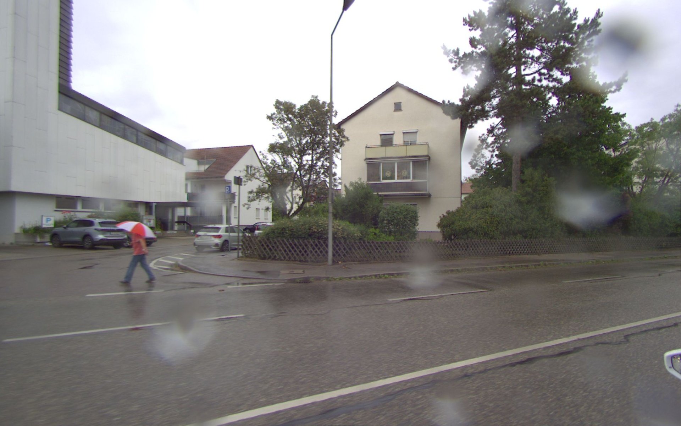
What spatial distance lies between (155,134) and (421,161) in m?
23.1

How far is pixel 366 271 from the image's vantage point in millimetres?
11176

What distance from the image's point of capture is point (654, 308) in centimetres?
609

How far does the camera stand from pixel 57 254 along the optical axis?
14747mm

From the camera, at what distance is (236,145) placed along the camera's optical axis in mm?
48216

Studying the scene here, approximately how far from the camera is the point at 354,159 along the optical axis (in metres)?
27.8

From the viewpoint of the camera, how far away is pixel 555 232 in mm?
18799

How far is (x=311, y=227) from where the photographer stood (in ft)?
43.1

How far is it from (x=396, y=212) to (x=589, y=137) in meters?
11.5

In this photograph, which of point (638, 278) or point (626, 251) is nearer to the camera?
point (638, 278)

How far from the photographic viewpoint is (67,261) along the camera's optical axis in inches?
496

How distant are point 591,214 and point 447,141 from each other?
10.4m

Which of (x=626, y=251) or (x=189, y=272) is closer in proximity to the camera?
(x=189, y=272)

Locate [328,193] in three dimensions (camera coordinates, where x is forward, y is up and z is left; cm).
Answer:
(1273, 76, 55)

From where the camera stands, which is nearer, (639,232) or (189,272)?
(189,272)

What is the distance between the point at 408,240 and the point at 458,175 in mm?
13337

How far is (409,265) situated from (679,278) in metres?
7.60

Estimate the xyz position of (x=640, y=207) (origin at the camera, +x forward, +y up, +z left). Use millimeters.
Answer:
(22836, 536, -19437)

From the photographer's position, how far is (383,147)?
26011 millimetres

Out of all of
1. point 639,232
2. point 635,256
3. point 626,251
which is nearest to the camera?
point 635,256

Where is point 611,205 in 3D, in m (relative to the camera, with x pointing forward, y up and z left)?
(21.78, 0.63, -16.72)

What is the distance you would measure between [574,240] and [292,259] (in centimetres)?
1607

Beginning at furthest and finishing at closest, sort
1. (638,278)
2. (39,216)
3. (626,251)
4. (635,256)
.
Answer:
(39,216) → (626,251) → (635,256) → (638,278)
